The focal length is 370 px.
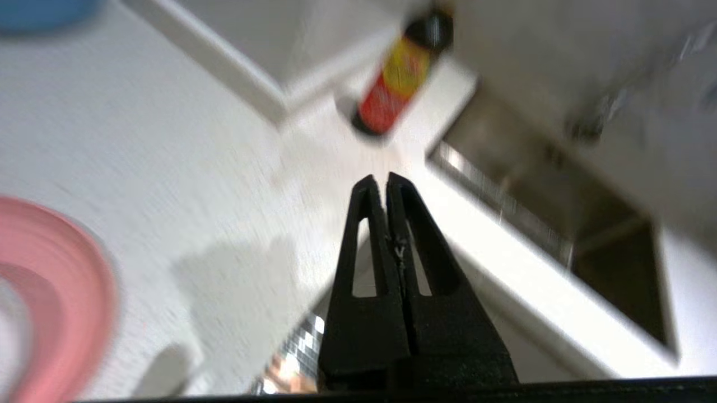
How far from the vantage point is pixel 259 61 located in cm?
43.7

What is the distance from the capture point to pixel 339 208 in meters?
0.417
